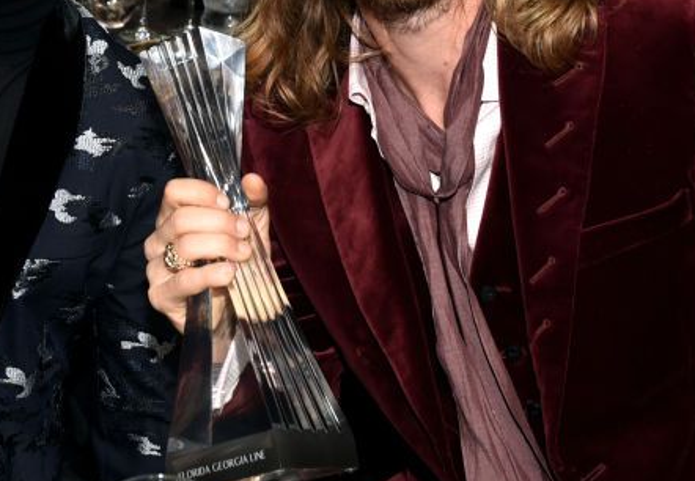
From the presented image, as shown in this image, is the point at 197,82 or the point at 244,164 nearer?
the point at 197,82

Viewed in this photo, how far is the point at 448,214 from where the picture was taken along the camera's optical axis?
5.95 ft

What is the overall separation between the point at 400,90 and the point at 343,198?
18 cm

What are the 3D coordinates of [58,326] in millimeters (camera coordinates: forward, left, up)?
(1849, 395, -118)

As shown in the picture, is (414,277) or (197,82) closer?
(197,82)

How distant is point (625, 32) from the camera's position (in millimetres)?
1763

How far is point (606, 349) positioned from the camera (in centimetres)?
173

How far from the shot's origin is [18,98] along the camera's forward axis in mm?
1841

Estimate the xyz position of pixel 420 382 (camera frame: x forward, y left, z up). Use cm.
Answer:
(179, -9, -18)

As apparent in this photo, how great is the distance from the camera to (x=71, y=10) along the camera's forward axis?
6.21ft

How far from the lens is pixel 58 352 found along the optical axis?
1.85 m

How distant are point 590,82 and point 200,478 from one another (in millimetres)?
736

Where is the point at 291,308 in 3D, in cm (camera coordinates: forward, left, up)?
(178, 7, -9)

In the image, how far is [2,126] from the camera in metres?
1.82

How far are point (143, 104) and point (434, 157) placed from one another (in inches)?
16.8

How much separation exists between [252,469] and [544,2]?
76cm

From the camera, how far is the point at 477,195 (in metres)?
1.81

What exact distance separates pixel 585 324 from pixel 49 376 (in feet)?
2.32

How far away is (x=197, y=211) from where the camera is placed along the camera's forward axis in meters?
1.52

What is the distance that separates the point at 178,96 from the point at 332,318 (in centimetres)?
41

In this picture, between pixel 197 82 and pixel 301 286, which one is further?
pixel 301 286
